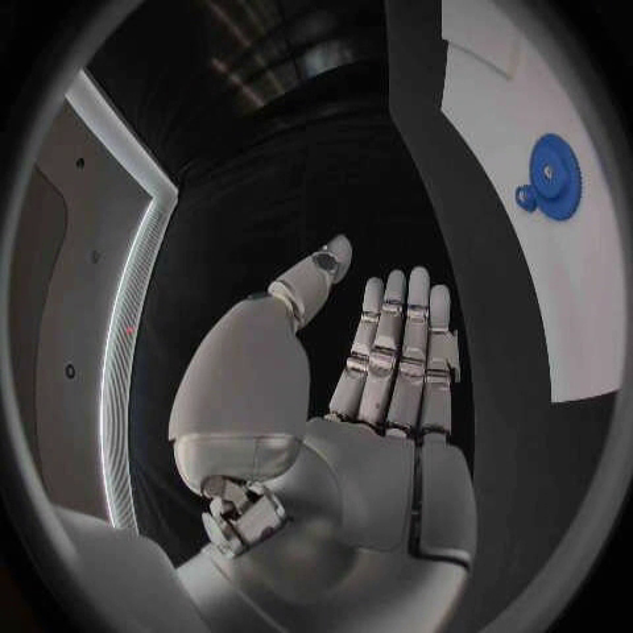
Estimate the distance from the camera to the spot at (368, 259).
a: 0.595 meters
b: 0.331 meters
a
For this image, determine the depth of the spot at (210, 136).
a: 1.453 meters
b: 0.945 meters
b
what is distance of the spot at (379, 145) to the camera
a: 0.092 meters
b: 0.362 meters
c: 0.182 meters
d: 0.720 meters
d
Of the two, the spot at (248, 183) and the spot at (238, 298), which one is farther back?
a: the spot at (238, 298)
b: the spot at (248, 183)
b
